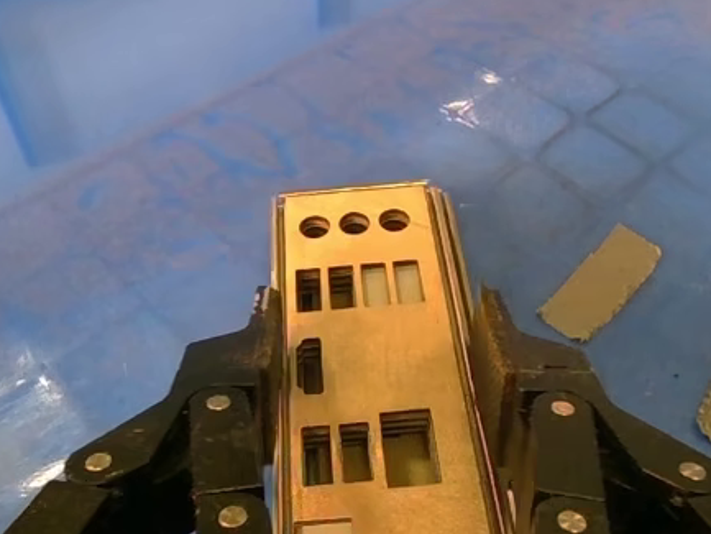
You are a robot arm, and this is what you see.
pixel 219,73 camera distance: 10.6 inches.
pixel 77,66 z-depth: 9.1 inches.
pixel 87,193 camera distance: 9.3 inches.
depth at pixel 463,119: 10.3 inches.
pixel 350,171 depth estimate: 9.6 inches.
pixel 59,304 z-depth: 8.1 inches.
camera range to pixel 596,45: 11.6 inches.
